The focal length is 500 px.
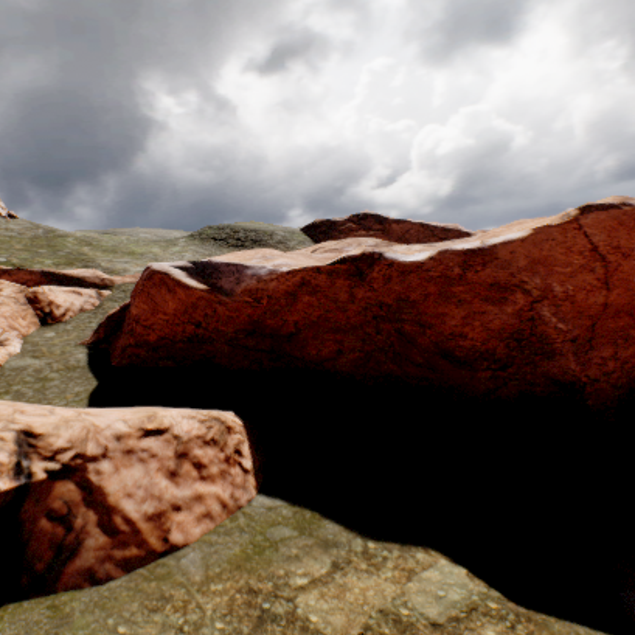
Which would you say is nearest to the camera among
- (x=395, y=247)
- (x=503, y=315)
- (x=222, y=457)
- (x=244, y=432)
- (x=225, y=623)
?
(x=225, y=623)

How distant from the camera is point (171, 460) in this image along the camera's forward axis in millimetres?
15317

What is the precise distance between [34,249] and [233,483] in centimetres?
4880

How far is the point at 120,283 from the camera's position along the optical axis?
4056 cm

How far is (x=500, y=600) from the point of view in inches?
527

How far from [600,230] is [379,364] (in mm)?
10530

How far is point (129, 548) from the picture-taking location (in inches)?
518

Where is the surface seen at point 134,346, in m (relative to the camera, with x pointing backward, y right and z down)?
(-25.58, -9.76, 1.52)

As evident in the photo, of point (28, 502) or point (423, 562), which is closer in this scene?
point (28, 502)

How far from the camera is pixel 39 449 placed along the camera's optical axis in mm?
13179

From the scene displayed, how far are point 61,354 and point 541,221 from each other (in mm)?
25556

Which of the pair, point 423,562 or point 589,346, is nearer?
point 423,562

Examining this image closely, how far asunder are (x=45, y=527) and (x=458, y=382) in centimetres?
1743

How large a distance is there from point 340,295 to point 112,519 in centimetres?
1321

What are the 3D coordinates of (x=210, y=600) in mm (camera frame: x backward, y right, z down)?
(-12369, -2629, 6642)

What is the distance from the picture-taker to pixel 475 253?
20.4 metres

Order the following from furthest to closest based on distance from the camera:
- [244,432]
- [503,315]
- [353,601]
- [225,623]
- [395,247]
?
[395,247], [503,315], [244,432], [353,601], [225,623]

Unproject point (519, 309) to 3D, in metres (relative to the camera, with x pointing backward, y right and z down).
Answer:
(-20.99, 7.80, -0.45)

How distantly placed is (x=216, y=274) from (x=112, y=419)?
10.7 meters

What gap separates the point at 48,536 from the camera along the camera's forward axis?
1227 cm

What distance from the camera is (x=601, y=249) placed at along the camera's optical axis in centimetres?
2106

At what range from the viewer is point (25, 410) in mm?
14693
